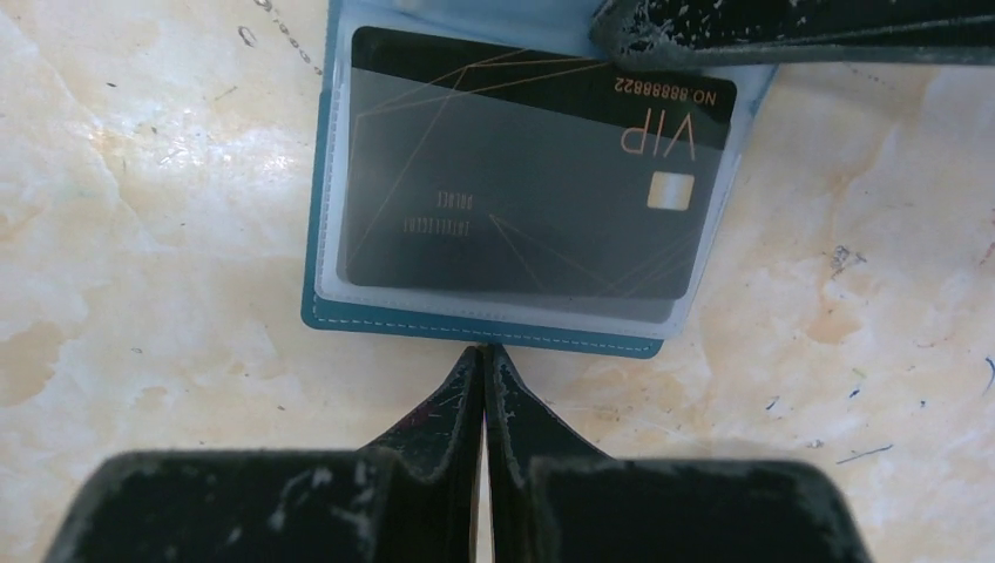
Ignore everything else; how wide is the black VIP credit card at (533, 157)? Around 5.4cm, I'd say.
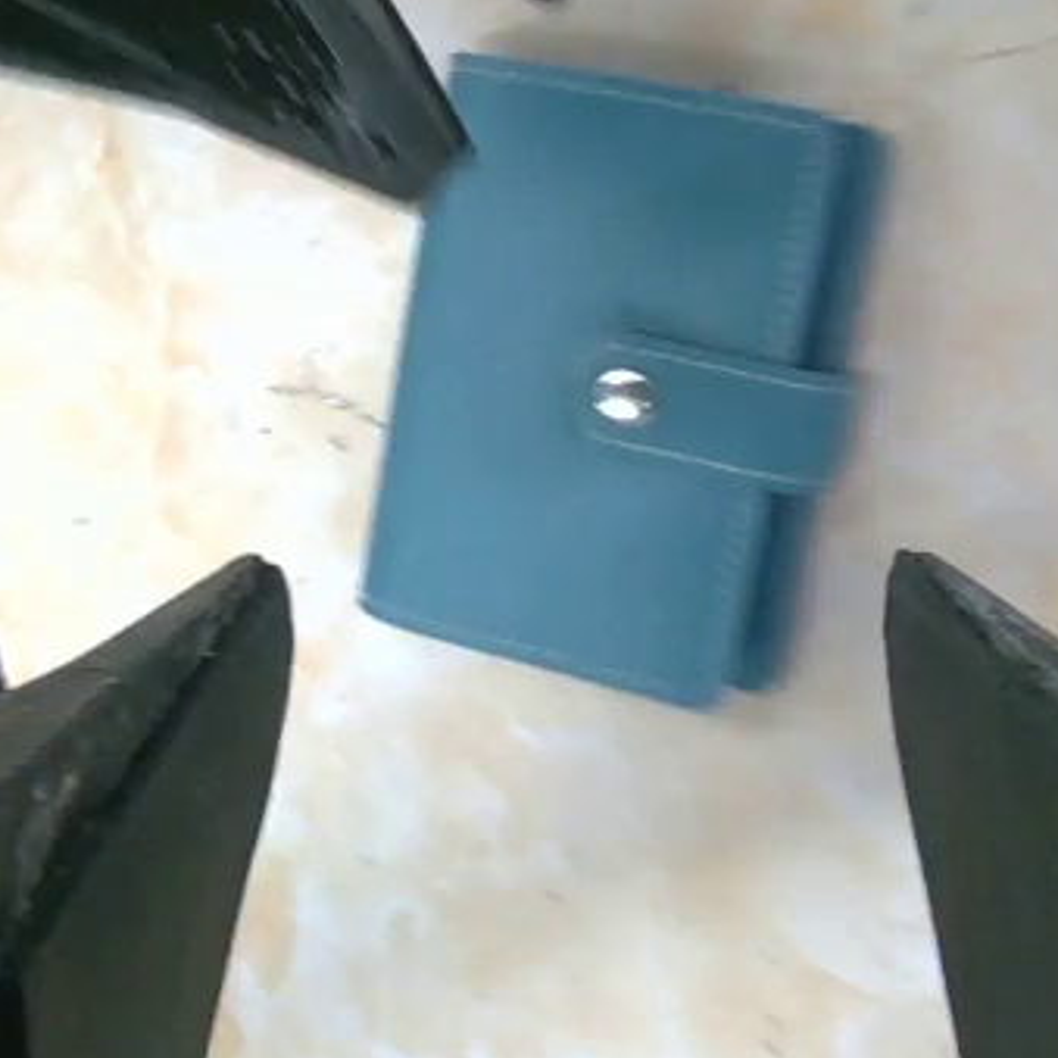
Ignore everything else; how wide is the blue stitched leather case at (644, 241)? Around 7.9cm, I'd say.
